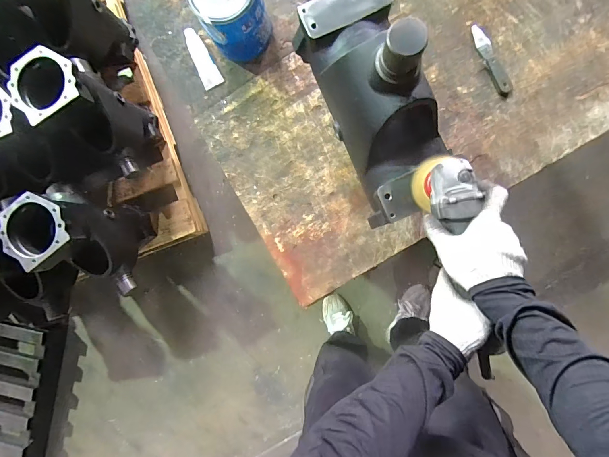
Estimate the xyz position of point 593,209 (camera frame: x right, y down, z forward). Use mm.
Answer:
(1079, -71, 1193)

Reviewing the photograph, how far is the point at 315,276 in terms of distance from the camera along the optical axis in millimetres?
814

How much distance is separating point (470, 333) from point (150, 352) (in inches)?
55.10

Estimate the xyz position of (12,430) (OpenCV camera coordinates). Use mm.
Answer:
(-1220, 843, 1336)

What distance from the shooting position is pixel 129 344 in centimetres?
141.3

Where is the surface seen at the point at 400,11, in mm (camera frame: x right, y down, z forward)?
(240, -545, 803)

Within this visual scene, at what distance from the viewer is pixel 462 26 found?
2.580ft

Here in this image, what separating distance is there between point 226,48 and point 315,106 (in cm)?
26.2

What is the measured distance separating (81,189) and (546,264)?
1718 mm

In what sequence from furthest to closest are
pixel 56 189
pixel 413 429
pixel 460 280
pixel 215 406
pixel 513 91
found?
pixel 215 406 → pixel 56 189 → pixel 513 91 → pixel 460 280 → pixel 413 429

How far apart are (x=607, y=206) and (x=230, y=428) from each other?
1.716 metres

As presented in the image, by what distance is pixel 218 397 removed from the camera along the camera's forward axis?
1362 millimetres

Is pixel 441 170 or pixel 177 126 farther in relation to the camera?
pixel 177 126

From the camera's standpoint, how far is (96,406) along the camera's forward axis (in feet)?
4.676

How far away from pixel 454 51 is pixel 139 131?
0.983m

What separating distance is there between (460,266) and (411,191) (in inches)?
7.03

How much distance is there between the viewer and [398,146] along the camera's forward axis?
21.52 inches

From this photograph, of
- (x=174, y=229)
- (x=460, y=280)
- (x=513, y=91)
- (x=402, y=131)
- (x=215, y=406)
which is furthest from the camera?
(x=215, y=406)

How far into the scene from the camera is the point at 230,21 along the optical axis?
2.203 ft

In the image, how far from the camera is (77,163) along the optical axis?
105.3 centimetres

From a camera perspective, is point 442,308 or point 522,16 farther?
point 522,16

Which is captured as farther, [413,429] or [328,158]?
[328,158]

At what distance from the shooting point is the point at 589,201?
1.193m
